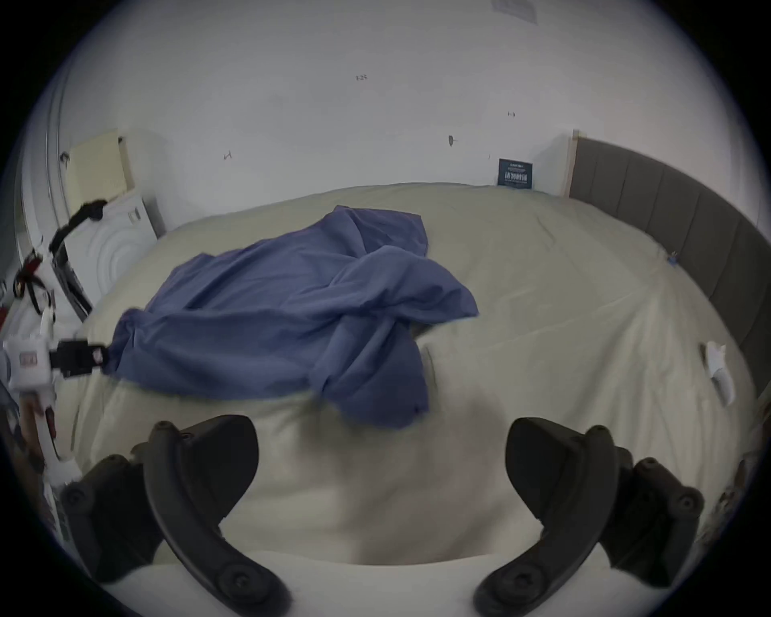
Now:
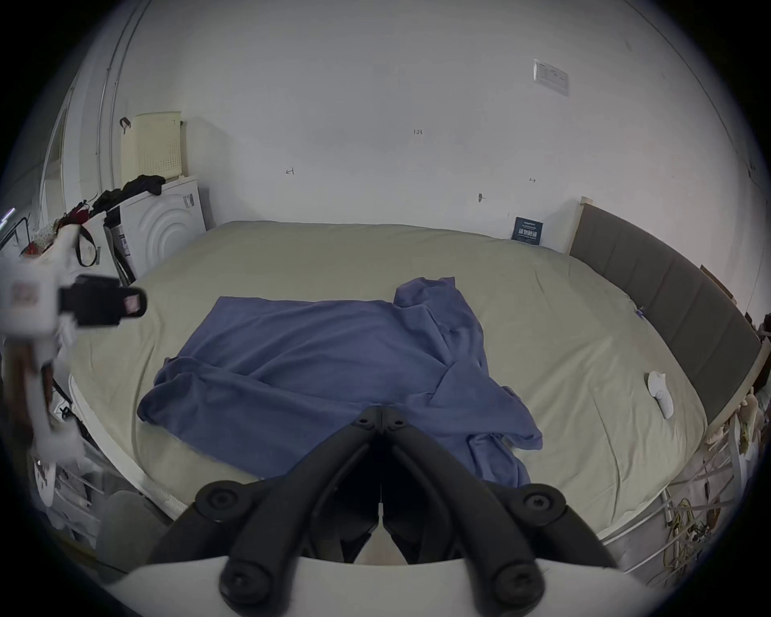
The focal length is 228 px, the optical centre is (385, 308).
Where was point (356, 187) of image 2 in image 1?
[300, 155]
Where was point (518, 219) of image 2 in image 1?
[502, 162]
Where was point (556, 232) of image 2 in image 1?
[550, 172]
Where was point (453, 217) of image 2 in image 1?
[421, 168]
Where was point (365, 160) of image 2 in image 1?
[304, 122]
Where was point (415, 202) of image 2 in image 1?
[371, 158]
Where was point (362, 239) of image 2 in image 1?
[302, 210]
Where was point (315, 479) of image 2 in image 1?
on the gripper
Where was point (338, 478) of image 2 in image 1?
on the gripper
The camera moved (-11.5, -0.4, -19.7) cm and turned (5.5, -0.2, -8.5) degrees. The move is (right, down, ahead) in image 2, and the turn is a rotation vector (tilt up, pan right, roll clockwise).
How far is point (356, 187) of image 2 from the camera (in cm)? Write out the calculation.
Same point in image 1: (300, 155)
Lens distortion: too large to triangulate
Depth by eye: about 101.8 cm
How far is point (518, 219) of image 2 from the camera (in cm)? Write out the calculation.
Same point in image 1: (502, 162)
Lens distortion: too large to triangulate
Depth by eye: about 101.6 cm
